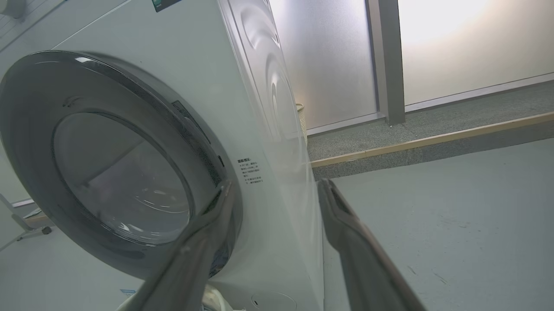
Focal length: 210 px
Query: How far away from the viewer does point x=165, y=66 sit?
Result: Approximately 292 mm
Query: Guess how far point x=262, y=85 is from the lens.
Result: Approximately 362 mm
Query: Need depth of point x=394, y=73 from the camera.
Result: Approximately 1034 mm
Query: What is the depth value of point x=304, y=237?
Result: Approximately 463 mm
